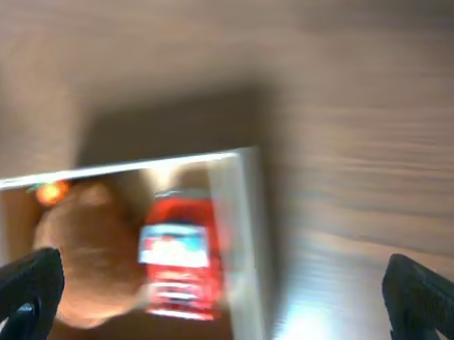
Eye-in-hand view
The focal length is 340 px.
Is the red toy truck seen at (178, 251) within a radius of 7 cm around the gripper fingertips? No
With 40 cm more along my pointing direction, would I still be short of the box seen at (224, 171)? No
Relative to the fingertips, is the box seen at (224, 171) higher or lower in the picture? Higher
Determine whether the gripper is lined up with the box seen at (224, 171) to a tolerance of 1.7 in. No
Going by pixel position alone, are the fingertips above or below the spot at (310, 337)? Above
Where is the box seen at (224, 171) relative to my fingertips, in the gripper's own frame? 0.5 cm right, 6.4 cm down, 19.2 cm forward
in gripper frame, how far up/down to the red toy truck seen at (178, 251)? 9.0 cm down
